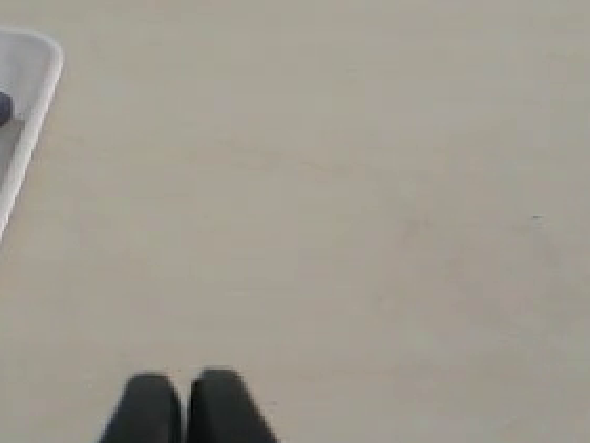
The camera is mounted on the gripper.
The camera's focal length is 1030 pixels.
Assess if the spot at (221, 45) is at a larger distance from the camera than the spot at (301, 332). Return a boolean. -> true
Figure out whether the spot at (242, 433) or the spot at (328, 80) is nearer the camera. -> the spot at (242, 433)
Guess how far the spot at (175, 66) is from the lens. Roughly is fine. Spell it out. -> five hundred twenty-four millimetres
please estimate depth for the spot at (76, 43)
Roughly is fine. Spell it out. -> five hundred thirty-four millimetres
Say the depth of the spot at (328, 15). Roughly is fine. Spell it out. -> five hundred eighty-six millimetres
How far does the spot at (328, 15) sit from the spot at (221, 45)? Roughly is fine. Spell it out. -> seventy-three millimetres
